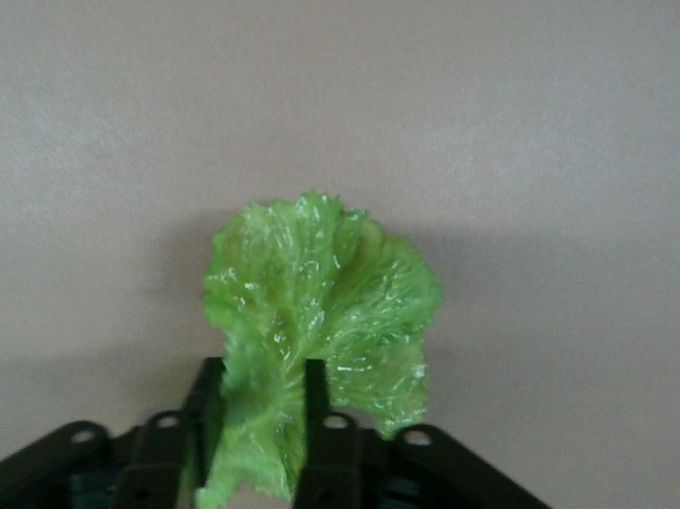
What is the up/down distance the TCP must travel in the tool frame to align with the ruffled leaf at column 319, row 316?

up by 31 mm

Tell me whether the ruffled leaf at column 319, row 316 is left or right of the end effector.

right

